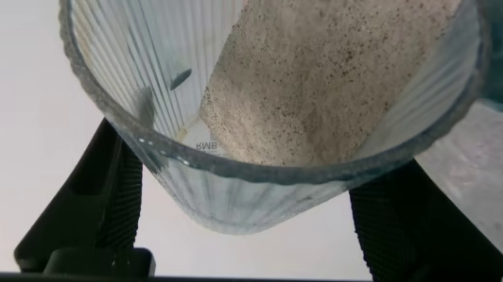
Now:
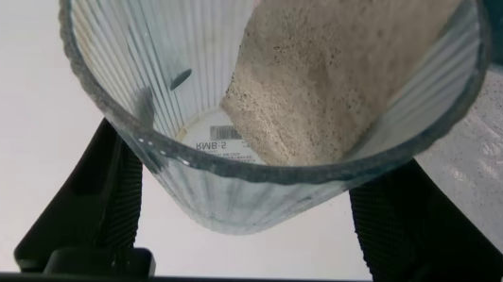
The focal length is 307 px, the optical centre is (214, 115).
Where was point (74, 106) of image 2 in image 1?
[51, 97]
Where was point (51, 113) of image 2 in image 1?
[26, 103]
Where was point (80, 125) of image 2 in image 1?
[57, 118]
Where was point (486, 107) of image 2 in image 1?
[459, 132]
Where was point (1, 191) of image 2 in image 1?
out of view
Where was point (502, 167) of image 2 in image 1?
[466, 188]
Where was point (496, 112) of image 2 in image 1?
[468, 138]
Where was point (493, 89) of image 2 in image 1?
[467, 116]
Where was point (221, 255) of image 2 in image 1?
[192, 259]
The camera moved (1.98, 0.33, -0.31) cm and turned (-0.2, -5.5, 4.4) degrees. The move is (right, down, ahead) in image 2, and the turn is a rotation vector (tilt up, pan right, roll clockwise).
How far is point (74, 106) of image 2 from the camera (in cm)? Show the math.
Same point in image 1: (51, 97)
Lens distortion: small
With the camera's turn undone = (51, 97) rotated by (0.2, 5.5, -4.4) degrees = (86, 108)
Disparity in x = 86 − 74 = 12 px
Pixels from centre = 86 − 214 = -128 px
Depth = (focal length × move right − pixels from centre × move ahead) ÷ disparity = (307 × 1.98 − (-128) × (-0.31)) ÷ 12 = (607.86 − 39.68) ÷ 12 = 568.18 ÷ 12 = 47.3 cm
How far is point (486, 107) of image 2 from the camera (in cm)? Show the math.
Same point in image 1: (459, 132)
Lens distortion: small
With the camera's turn undone = (459, 132) rotated by (0.2, 5.5, -4.4) degrees = (512, 111)
Disparity in x = 512 − 486 = 26 px
Pixels from centre = 512 − 214 = 298 px
Depth = (focal length × move right − pixels from centre × move ahead) ÷ disparity = (307 × 1.98 − 298 × (-0.31)) ÷ 26 = (607.86 − (-92.38)) ÷ 26 = 700.24 ÷ 26 = 26.9 cm
